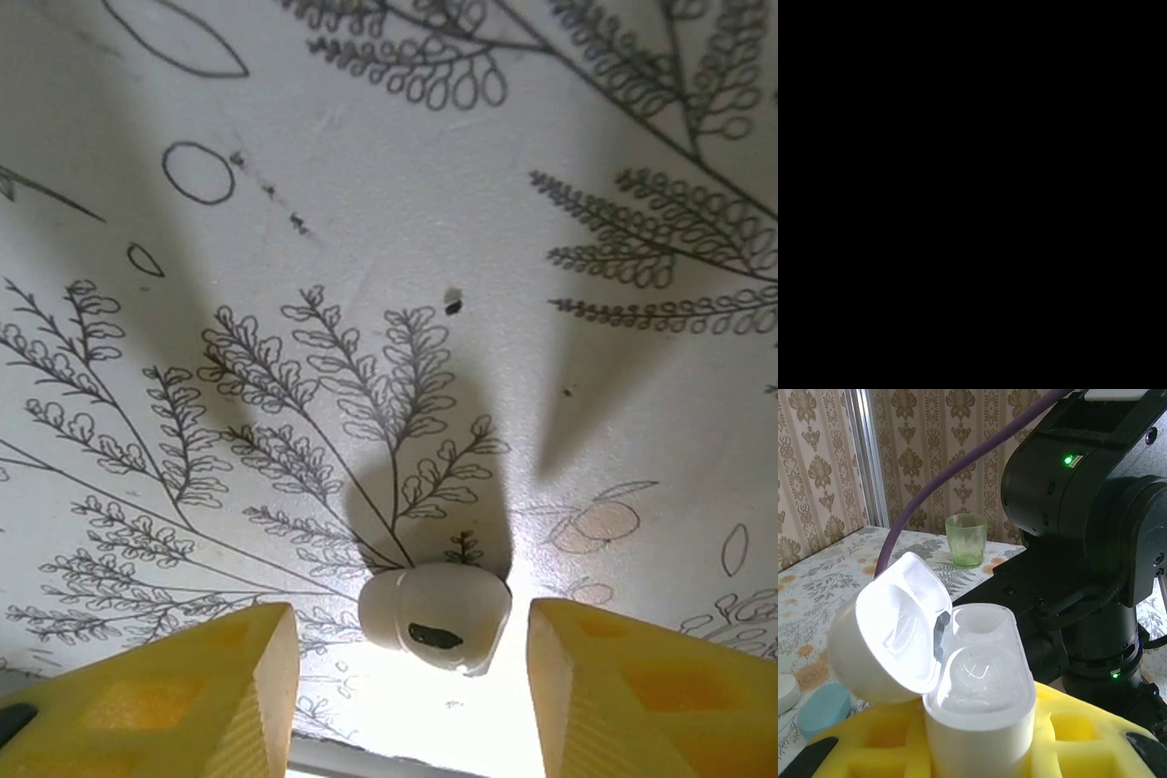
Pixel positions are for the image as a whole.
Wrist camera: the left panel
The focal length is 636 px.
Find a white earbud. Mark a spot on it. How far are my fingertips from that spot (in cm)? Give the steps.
Where the fingertips would meet: at (412, 629), depth ≈ 9.3 cm
White earbud: at (434, 617), depth ≈ 9.4 cm
Ahead = object depth − fingertip depth = 9.4 − 9.3 = 0.1 cm
Right of the fingertips ≈ 0.3 cm
Down from the fingertips ≈ -0.2 cm
Straight-line distance = √(ahead² + right² + down²) = √(0.1² + 0.3² + (-0.2)²) = 0.4 cm
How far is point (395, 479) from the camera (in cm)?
8.5
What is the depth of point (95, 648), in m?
0.125
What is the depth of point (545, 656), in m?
0.083
